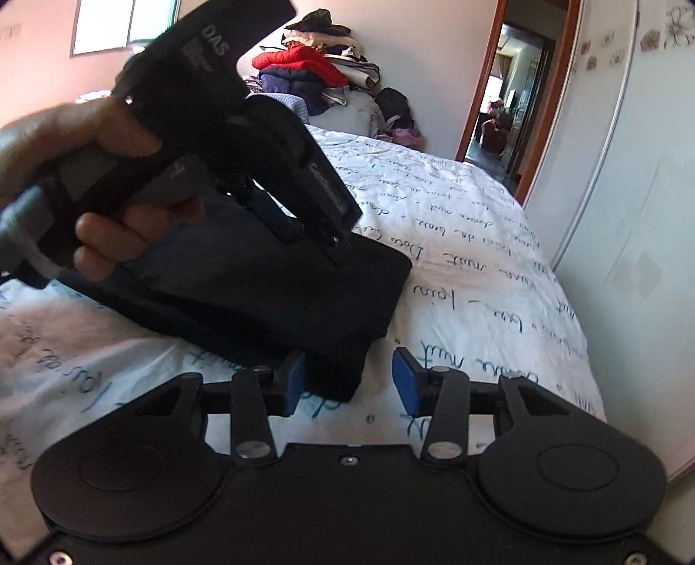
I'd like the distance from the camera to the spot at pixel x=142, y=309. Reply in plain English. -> That's 176 millimeters.
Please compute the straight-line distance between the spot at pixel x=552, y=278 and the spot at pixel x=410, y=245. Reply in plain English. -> Just about 185 millimeters.
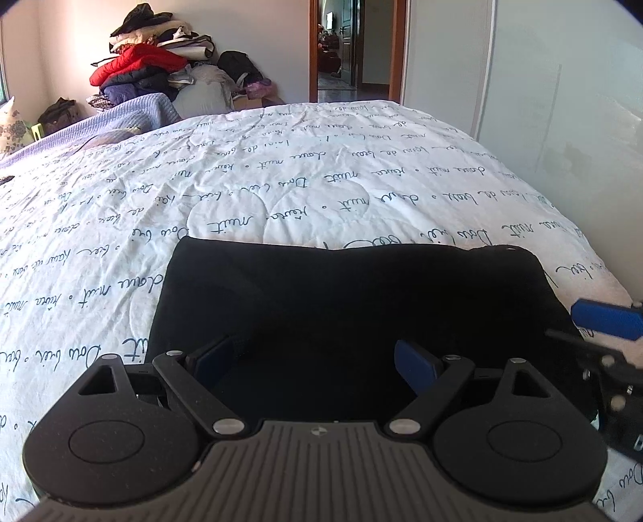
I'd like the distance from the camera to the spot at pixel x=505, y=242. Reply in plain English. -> That's 250 millimeters.
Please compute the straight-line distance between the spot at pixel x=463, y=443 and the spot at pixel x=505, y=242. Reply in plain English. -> Just about 260 millimeters.
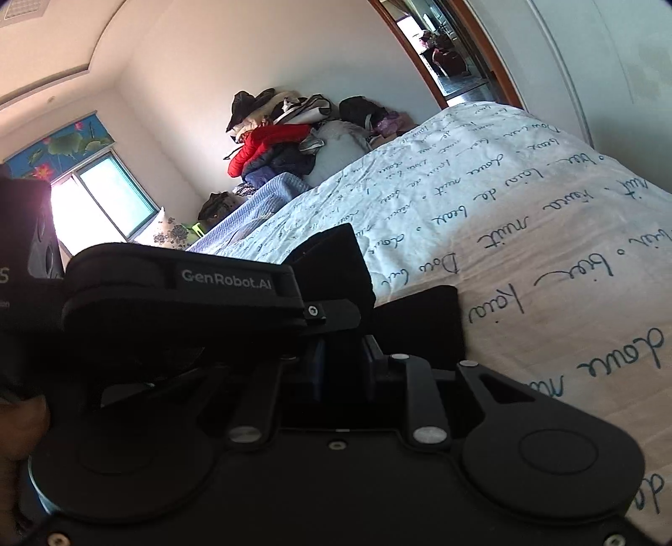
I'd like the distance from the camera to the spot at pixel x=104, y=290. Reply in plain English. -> That's 58 millimeters.
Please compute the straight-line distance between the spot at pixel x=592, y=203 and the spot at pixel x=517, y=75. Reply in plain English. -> Just about 1359 millimeters.
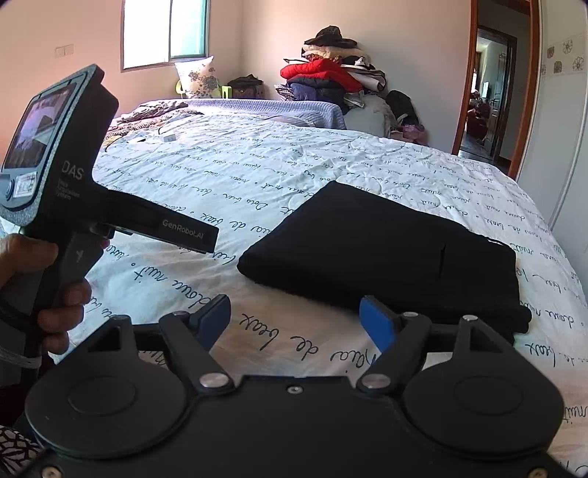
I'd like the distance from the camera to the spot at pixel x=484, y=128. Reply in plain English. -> That's 3452 millimeters.
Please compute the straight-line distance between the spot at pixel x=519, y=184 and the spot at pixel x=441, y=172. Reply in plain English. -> Just about 1245 millimeters.
